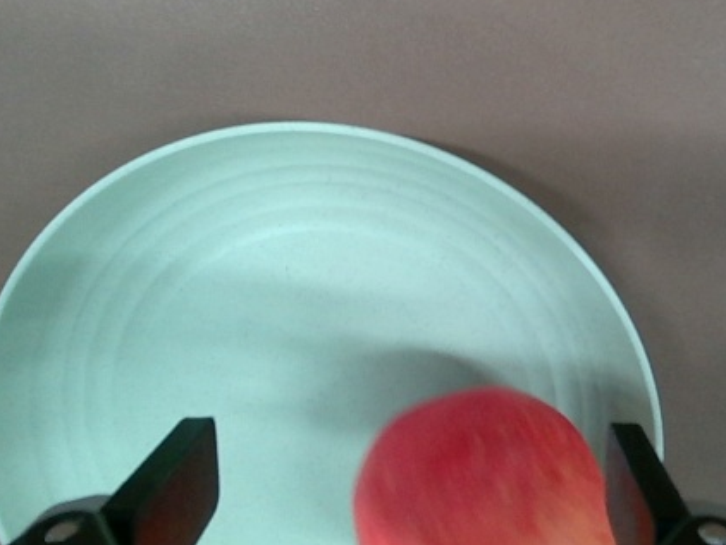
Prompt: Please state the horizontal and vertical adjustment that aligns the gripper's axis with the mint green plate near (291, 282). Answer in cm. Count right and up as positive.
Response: (-4.6, 2.3)

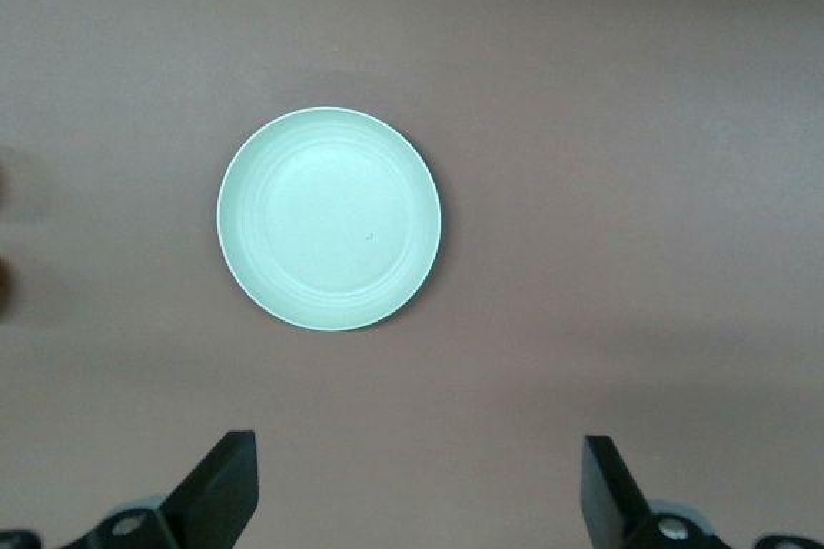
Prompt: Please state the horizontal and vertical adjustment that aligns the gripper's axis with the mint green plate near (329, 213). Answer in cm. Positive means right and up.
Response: (-12.2, 4.4)

